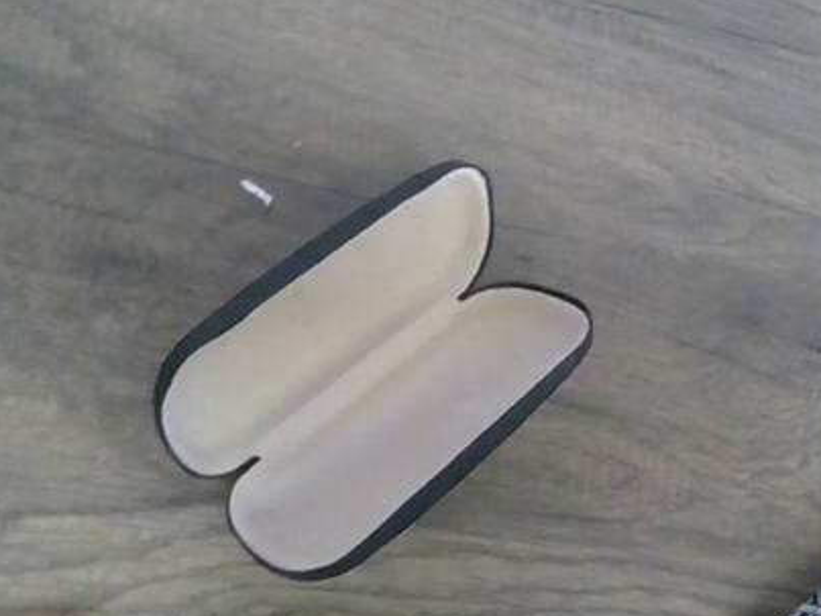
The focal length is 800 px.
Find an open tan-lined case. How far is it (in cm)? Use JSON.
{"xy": [369, 370], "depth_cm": 31.8}
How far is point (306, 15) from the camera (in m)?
0.347
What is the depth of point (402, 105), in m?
0.354
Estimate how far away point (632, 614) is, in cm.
34.0
